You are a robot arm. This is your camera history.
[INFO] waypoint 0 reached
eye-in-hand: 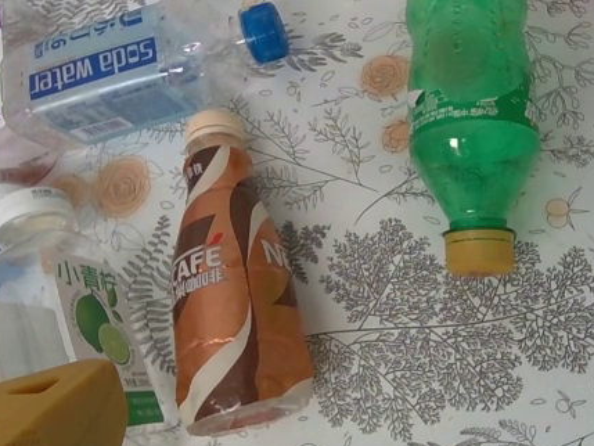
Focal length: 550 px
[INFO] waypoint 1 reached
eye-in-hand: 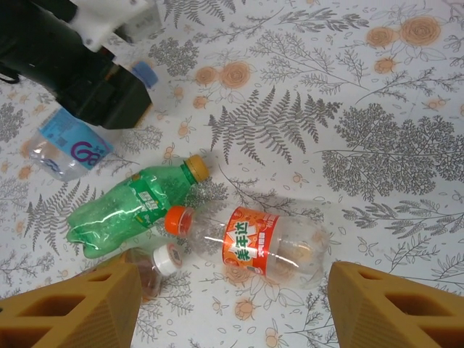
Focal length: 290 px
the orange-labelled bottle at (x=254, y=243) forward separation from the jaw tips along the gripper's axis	12 cm
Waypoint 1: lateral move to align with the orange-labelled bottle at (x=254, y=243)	Right: 2 cm
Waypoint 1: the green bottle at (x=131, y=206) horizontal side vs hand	Left
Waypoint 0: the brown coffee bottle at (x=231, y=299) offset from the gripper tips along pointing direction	12 cm
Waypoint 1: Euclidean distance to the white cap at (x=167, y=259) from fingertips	21 cm
